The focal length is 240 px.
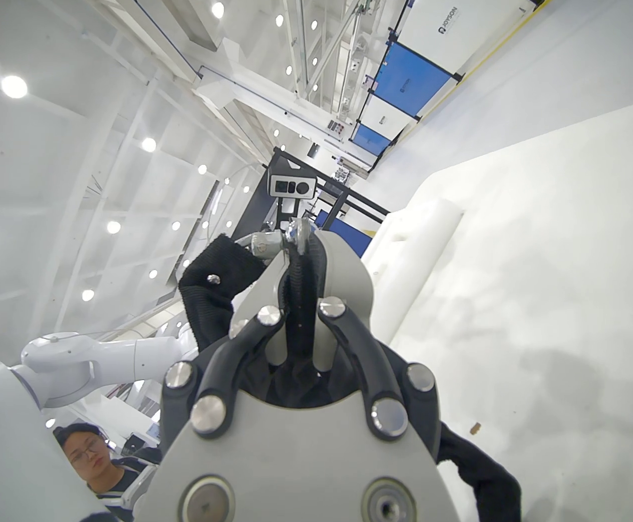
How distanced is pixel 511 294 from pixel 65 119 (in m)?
4.26

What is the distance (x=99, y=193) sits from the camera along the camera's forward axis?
3.23 meters

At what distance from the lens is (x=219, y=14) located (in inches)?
120.81

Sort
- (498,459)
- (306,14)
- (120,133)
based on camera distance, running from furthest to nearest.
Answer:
(306,14) → (120,133) → (498,459)

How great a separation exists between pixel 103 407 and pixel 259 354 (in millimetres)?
5064

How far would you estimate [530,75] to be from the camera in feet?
4.60

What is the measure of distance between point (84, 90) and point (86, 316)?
11.368 feet

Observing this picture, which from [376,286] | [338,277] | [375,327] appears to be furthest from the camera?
[376,286]

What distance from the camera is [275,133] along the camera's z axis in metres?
5.39

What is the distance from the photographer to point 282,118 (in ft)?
12.09

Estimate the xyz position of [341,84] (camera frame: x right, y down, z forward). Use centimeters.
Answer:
(54.7, -380.1, 485.0)

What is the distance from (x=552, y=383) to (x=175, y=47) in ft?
14.55

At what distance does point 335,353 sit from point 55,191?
4.29 m

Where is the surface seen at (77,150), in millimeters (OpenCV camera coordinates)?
(-3059, -1405, 2731)

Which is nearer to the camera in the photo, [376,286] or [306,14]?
[376,286]

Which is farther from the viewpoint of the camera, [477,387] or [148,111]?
[148,111]

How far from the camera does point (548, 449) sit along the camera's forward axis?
12.8cm

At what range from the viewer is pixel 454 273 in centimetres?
30.1

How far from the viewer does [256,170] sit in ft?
19.64

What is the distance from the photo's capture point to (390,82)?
2.97 meters

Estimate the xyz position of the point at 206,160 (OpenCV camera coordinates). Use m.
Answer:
(-2.293, -2.091, 4.768)

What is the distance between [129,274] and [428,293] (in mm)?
5438

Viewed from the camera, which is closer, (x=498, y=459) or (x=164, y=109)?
(x=498, y=459)
